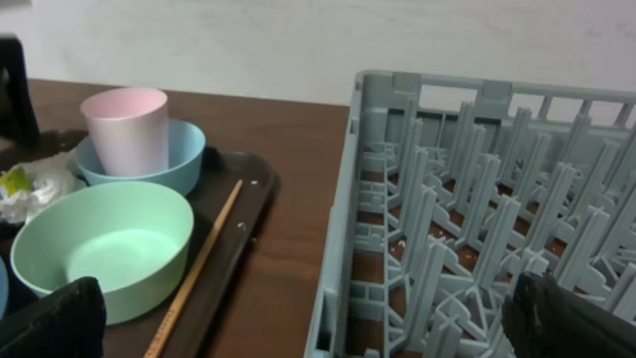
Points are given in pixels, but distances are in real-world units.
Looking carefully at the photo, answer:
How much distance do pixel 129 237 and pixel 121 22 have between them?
1.308ft

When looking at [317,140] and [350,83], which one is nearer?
[317,140]

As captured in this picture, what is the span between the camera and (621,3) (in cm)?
49.5

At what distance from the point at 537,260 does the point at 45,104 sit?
2.075 feet

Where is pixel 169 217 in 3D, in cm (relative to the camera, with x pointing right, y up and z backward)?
(-11.9, -3.1, -32.9)

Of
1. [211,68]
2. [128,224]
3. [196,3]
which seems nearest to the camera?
[128,224]

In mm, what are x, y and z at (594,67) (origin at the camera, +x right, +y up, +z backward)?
(353, 143, -536)

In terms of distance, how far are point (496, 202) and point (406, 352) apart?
0.603ft

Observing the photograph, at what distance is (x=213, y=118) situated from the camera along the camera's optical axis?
554 mm

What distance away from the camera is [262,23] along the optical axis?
0.562 meters

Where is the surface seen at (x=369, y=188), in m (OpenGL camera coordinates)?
(0.051, -0.009, -0.416)

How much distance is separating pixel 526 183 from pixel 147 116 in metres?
0.346

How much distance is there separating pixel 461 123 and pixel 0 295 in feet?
1.345

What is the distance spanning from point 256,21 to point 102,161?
302 millimetres

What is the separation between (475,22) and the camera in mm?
526

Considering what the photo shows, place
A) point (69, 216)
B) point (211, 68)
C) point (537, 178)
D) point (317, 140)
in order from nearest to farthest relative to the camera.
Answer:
point (69, 216)
point (537, 178)
point (317, 140)
point (211, 68)

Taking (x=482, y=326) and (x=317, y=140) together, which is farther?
(x=317, y=140)

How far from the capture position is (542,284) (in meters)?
0.090

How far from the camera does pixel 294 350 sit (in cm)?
27.2

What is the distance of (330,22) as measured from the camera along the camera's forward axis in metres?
0.549

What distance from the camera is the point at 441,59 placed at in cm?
55.5

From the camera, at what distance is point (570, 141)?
40.8cm

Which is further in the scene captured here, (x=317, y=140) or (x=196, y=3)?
(x=196, y=3)
